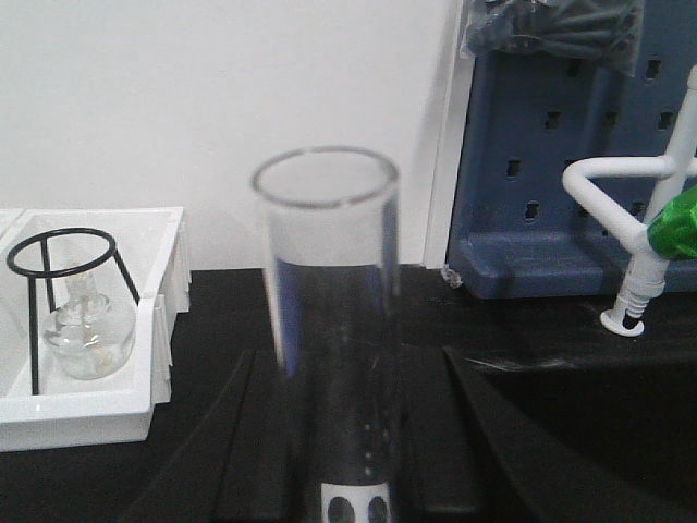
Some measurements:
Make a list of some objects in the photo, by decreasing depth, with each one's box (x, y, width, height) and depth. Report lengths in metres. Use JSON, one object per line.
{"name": "blue perforated metal panel", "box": [448, 0, 249, 297], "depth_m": 0.667}
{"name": "clear plastic bag", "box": [461, 0, 183, 76], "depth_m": 0.508}
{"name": "clear glass bottle", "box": [42, 271, 93, 108], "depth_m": 0.469}
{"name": "white tray", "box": [0, 208, 191, 243], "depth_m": 0.392}
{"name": "white pipe frame", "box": [562, 65, 135, 272], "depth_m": 0.380}

